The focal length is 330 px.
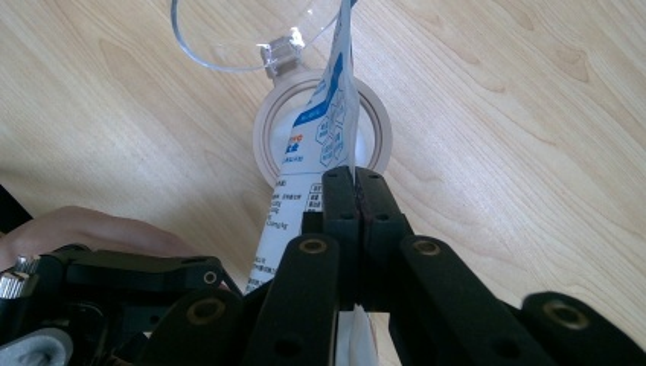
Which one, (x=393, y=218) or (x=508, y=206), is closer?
(x=393, y=218)

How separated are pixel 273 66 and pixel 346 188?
10.5 centimetres

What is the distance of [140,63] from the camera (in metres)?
0.275

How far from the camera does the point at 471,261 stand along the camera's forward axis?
0.283 meters

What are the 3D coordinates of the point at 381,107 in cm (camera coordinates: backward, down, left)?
(-18.9, -4.3, -3.4)

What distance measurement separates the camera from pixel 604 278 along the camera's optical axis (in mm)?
287

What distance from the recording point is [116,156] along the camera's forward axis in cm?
27.2

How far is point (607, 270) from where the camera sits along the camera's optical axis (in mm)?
288

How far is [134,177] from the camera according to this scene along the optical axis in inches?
10.73

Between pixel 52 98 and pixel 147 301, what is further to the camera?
pixel 52 98

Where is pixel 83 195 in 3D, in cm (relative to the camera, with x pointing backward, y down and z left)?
(-27.1, 1.1, 19.7)

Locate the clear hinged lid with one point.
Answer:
(229,37)

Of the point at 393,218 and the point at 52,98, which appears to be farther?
the point at 52,98

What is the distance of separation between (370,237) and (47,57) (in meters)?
0.326

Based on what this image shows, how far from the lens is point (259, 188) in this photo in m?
0.276

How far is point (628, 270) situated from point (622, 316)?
1.58 inches

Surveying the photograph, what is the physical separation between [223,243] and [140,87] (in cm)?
14.6

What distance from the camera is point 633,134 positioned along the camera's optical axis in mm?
291
